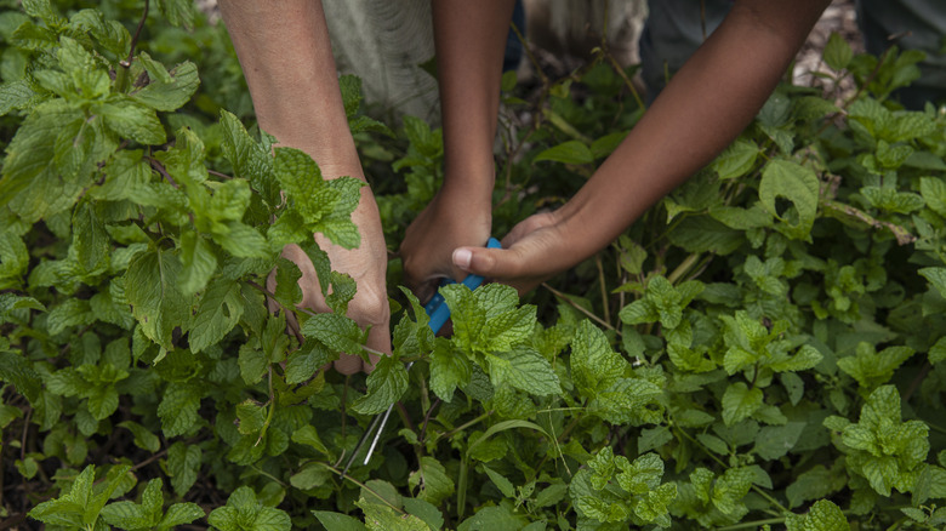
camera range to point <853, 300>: 76.1 cm
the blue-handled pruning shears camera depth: 68.2 cm
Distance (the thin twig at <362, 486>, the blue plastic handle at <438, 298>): 14.9 cm
